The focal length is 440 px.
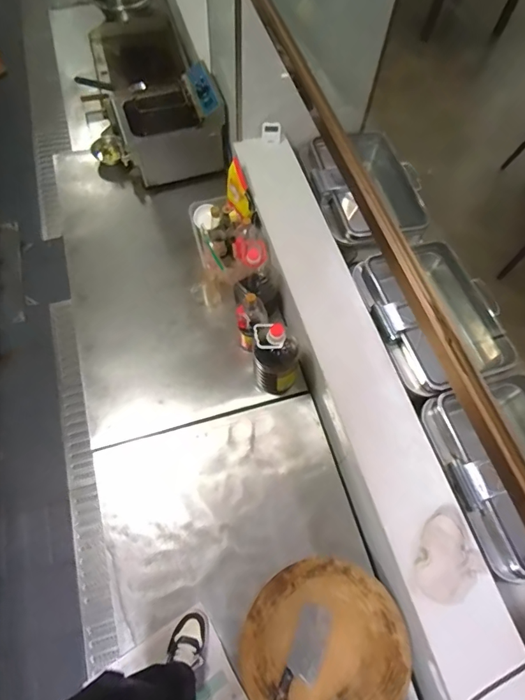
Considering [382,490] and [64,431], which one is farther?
[64,431]

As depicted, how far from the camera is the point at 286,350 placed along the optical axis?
1489mm

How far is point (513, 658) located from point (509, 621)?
0.076 meters

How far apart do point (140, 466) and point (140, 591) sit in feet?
1.286

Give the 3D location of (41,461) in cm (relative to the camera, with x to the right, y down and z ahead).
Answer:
(-121.2, 60.9, 244.3)

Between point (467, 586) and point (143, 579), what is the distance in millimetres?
961

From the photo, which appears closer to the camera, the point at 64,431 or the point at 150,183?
the point at 150,183

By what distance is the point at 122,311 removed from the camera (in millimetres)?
1889

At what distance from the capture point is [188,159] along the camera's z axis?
81.99 inches

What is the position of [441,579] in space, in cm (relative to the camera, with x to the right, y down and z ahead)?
(47.2, 60.4, 113.7)

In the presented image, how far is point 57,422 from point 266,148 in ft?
6.117

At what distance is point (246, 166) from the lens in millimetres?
1844

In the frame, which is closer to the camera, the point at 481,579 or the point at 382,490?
the point at 481,579

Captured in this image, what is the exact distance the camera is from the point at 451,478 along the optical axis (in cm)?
131.4

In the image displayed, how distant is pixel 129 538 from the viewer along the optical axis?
1459 millimetres

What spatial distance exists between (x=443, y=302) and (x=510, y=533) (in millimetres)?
905

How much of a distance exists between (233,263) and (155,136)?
66.3 centimetres

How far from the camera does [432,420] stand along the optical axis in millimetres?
1454

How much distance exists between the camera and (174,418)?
162.9 centimetres

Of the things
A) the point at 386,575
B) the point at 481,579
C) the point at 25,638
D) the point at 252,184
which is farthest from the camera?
the point at 25,638

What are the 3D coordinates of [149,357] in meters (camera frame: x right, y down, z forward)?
(-0.448, 0.028, 1.769)

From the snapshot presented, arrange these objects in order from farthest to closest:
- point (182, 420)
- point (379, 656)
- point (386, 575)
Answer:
1. point (182, 420)
2. point (386, 575)
3. point (379, 656)

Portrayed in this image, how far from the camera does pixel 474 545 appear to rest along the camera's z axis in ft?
3.918
